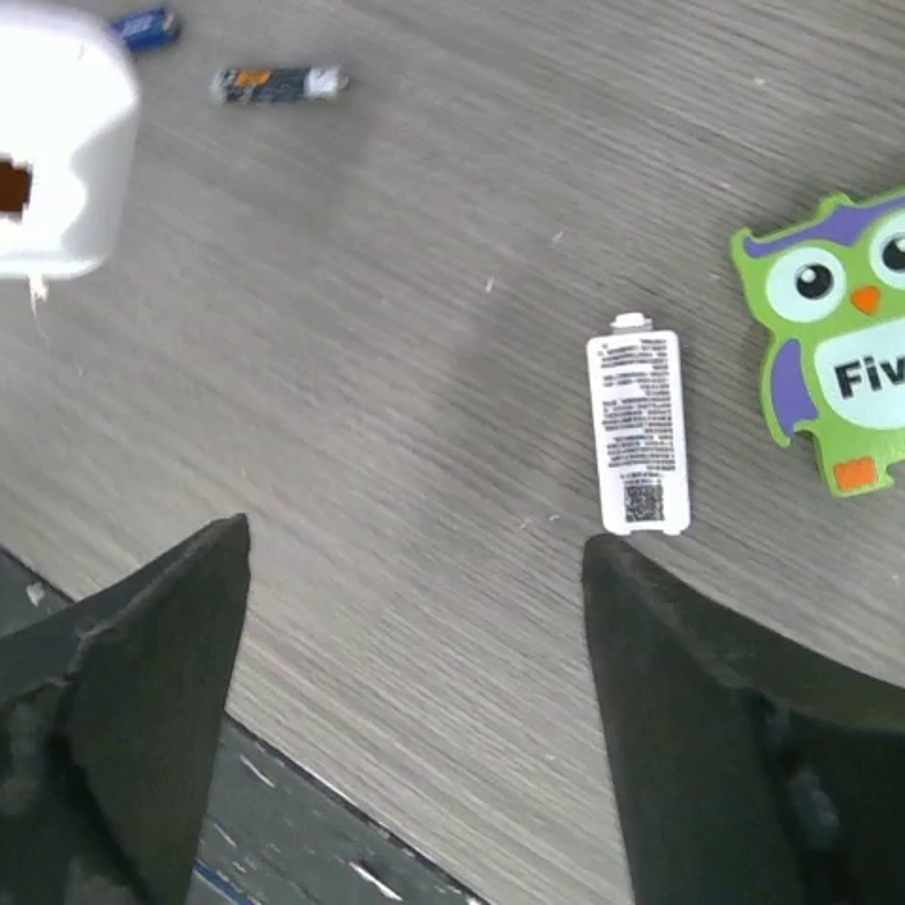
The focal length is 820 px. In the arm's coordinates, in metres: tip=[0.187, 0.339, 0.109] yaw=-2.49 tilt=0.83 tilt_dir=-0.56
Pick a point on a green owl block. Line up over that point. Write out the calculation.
Green owl block: pixel (892, 340)
Going straight down, the gripper lands at: (538, 476)
Error right in the image ≈ 0.088 m
Error up in the image ≈ 0.039 m
Image right, in the arm's axes = (cos(yaw), sin(yaw)) = (cos(-2.49), sin(-2.49)) = (-0.795, -0.606)
Image up, in the arm's axes = (-sin(yaw), cos(yaw)) = (0.606, -0.795)
Move = error right × image right + error up × image up = 0.088 × (-0.795, -0.606) + 0.039 × (0.606, -0.795) = (-0.046, -0.084) m
Target = tip + move = (0.187, 0.339) + (-0.046, -0.084) = (0.141, 0.255) m
Length of the move = √((-0.046)² + (-0.084)²) = 0.096 m
Lined up to begin with (within 0.02 m)? 0.096 ≥ 0.02, so no
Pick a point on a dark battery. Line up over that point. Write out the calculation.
Dark battery: pixel (298, 83)
Going straight down, the gripper lands at: (538, 476)
Error right in the image ≈ -0.069 m
Error up in the image ≈ 0.113 m
Image right, in the arm's axes = (cos(yaw), sin(yaw)) = (cos(-2.49), sin(-2.49)) = (-0.795, -0.606)
Image up, in the arm's axes = (-sin(yaw), cos(yaw)) = (0.606, -0.795)
Move = error right × image right + error up × image up = -0.069 × (-0.795, -0.606) + 0.113 × (0.606, -0.795) = (0.123, -0.048) m
Target = tip + move = (0.187, 0.339) + (0.123, -0.048) = (0.310, 0.291) m
Length of the move = √(0.123² + (-0.048)²) = 0.132 m
Lined up to begin with (within 0.02 m)? 0.132 ≥ 0.02, so no
